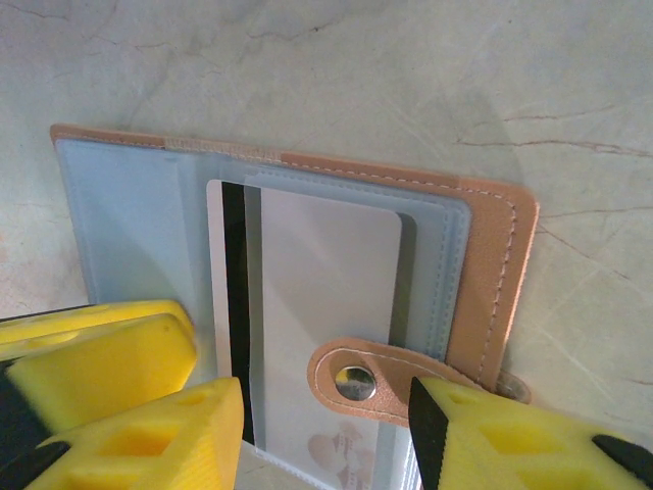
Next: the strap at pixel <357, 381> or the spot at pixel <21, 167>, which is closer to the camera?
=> The strap at pixel <357, 381> is closest.
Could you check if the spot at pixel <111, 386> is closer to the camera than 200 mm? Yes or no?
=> Yes.
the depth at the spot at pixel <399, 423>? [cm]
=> I'd estimate 9.5 cm.
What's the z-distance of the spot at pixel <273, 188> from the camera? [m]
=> About 0.095 m from the camera.
